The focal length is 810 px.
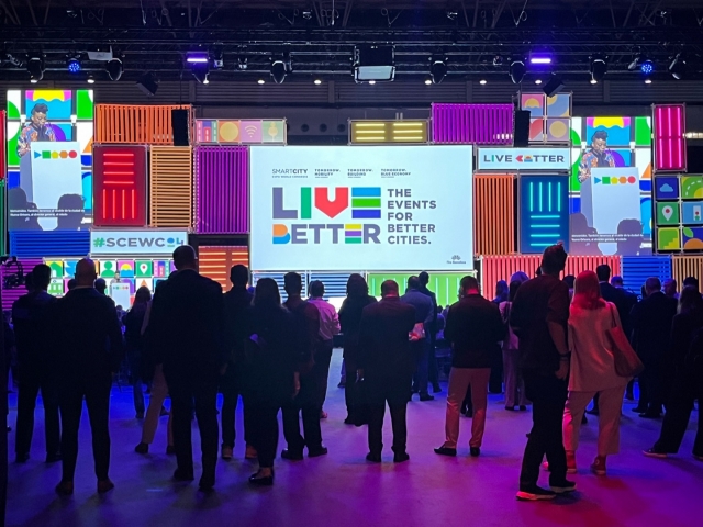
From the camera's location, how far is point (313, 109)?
676 inches

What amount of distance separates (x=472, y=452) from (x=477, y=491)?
1169 millimetres

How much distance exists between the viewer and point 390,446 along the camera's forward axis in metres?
6.94

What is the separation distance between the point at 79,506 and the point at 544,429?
2.89m

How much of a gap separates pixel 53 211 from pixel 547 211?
8.84 meters

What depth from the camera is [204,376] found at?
17.2ft

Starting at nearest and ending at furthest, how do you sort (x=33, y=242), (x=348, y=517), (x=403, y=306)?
(x=348, y=517), (x=403, y=306), (x=33, y=242)

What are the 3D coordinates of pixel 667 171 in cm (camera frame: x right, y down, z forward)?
(590, -171, 1507)

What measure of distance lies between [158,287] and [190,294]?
283 mm

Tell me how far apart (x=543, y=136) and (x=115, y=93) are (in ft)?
29.3

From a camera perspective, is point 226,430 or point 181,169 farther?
point 181,169

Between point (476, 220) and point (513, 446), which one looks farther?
point (476, 220)

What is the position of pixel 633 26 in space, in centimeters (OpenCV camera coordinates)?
(418, -351, 1197)

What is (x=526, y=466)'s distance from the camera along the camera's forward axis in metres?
5.04

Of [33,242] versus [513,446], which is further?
[33,242]

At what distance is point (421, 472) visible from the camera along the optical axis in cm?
587

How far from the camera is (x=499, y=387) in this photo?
10406 mm

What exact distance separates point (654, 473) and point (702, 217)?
34.1 feet

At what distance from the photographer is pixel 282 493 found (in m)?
5.25

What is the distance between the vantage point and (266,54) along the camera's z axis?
42.6 feet

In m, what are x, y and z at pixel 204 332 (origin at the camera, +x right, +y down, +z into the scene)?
(-0.95, 0.45, 5.24)

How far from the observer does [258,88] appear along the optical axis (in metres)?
17.3

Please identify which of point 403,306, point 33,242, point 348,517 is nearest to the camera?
point 348,517
